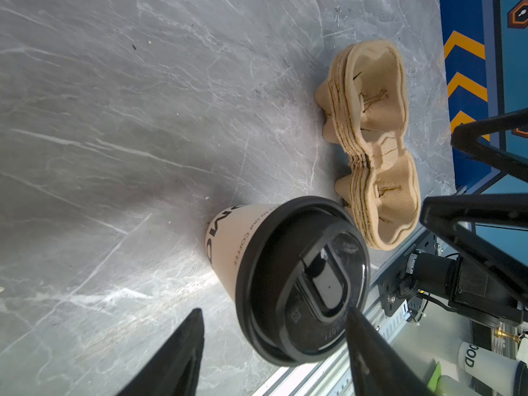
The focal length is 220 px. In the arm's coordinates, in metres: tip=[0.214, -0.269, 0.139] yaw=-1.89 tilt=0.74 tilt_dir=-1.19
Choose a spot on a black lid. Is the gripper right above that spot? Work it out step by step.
Black lid: pixel (302, 274)
Spot straight below the gripper: (267, 312)
Error right in the image ≈ 0.016 m
Error up in the image ≈ 0.015 m
Image right, in the arm's axes = (cos(yaw), sin(yaw)) = (cos(-1.89), sin(-1.89)) = (-0.314, -0.949)
Image up, in the arm's axes = (-sin(yaw), cos(yaw)) = (0.949, -0.314)
Move = error right × image right + error up × image up = 0.016 × (-0.314, -0.949) + 0.015 × (0.949, -0.314) = (0.009, -0.020) m
New position = tip + move = (0.214, -0.269) + (0.009, -0.020) = (0.223, -0.289) m
Distance to move = √(0.009² + (-0.020)²) = 0.022 m
Lined up (within 0.02 m)? 0.022 ≥ 0.02, so no
